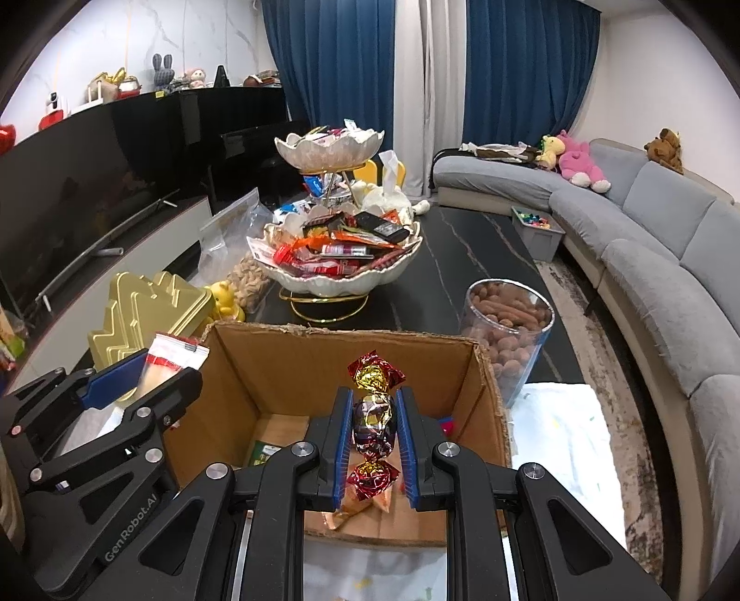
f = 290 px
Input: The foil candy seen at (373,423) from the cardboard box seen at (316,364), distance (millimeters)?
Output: About 149 millimeters
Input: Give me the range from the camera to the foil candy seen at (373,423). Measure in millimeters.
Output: About 103 millimeters
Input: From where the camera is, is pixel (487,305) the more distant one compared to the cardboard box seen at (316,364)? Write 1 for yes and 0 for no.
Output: 1
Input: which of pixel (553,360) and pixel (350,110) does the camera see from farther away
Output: Pixel (350,110)
